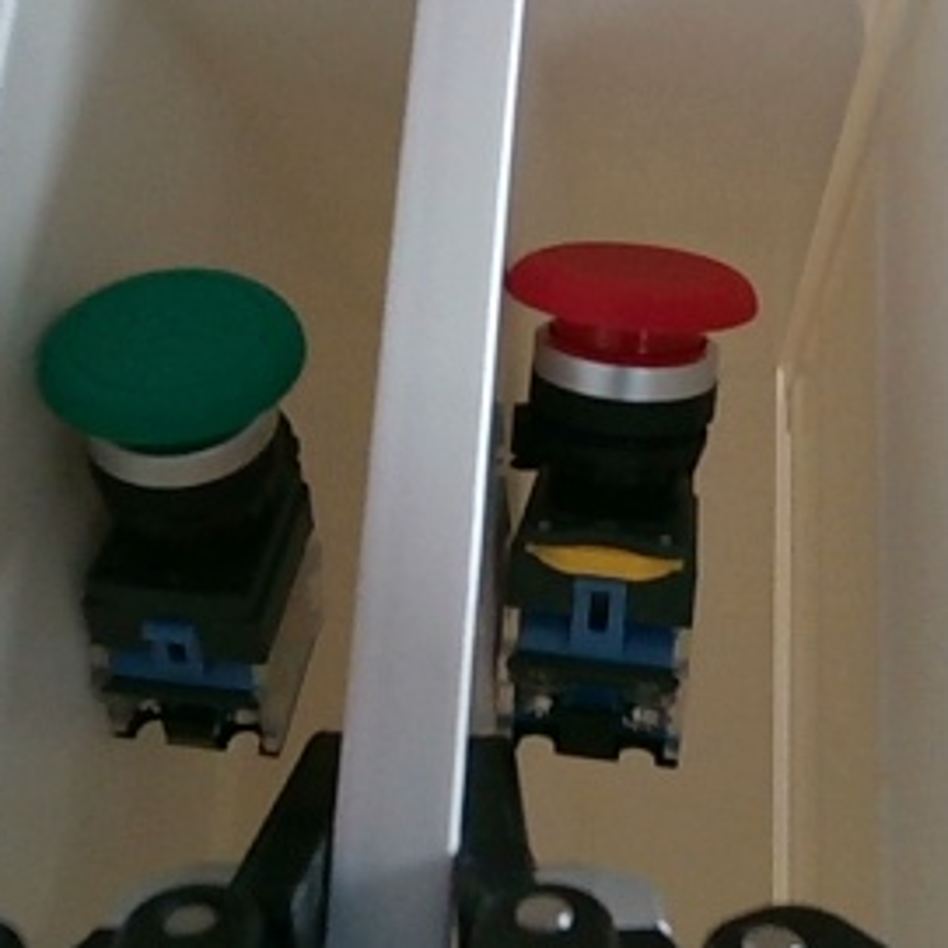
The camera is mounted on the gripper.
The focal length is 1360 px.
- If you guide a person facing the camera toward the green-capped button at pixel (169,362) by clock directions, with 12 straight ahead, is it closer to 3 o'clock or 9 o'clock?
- 3 o'clock
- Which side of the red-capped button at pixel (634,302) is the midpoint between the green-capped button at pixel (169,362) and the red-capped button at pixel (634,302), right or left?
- left
